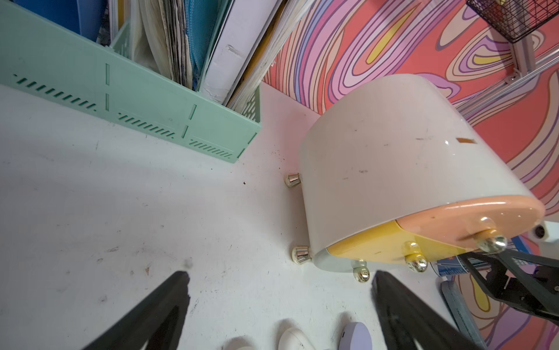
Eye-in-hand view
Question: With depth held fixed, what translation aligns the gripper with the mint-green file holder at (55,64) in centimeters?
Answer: left: 20.3 centimeters, then up: 8.9 centimeters

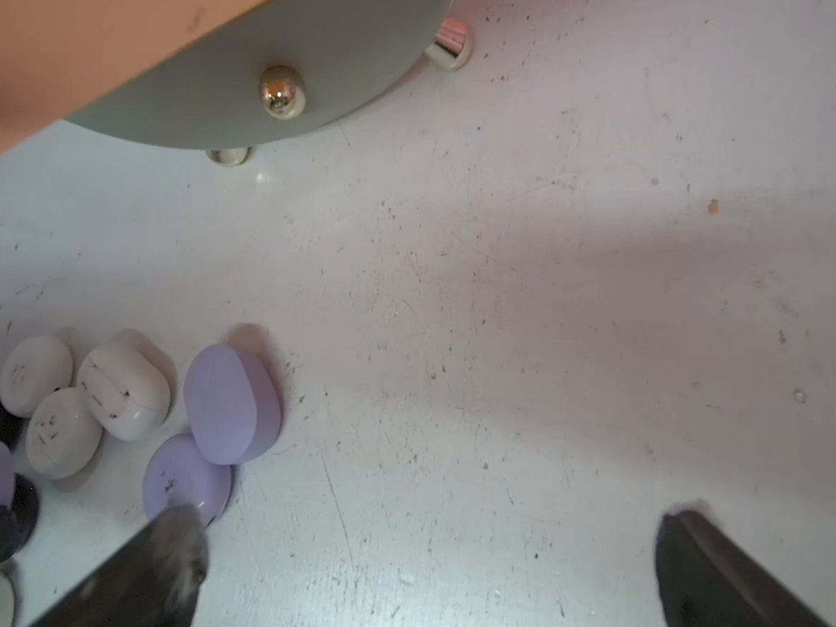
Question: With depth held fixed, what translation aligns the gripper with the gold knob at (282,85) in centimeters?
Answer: left: 7.9 centimeters, then up: 6.0 centimeters

